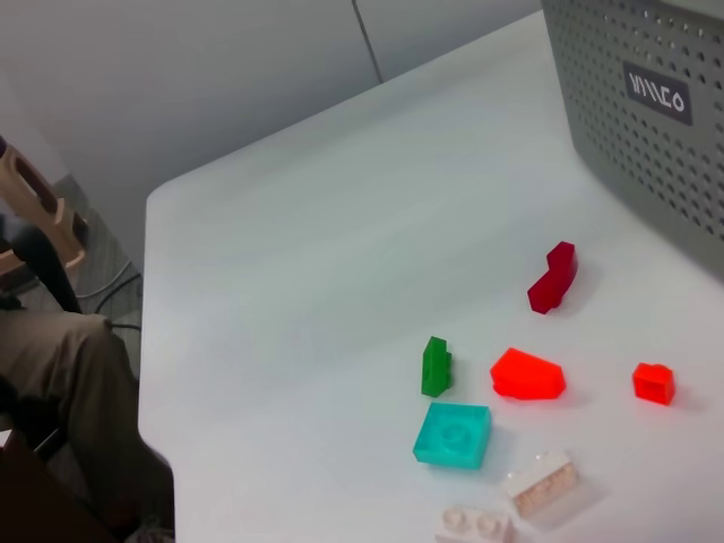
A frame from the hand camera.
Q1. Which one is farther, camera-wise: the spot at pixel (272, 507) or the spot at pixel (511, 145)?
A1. The spot at pixel (511, 145) lies farther out.

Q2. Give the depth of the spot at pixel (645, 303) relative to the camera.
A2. That's 0.385m.

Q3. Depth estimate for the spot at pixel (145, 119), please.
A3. Depth: 0.839m.

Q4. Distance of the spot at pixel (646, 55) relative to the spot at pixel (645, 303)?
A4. 0.133m

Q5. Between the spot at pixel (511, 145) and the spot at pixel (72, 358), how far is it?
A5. Around 0.835m.

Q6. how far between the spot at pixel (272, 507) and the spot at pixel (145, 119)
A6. ~0.609m

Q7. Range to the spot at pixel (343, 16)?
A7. The spot at pixel (343, 16) sits about 0.808m away.

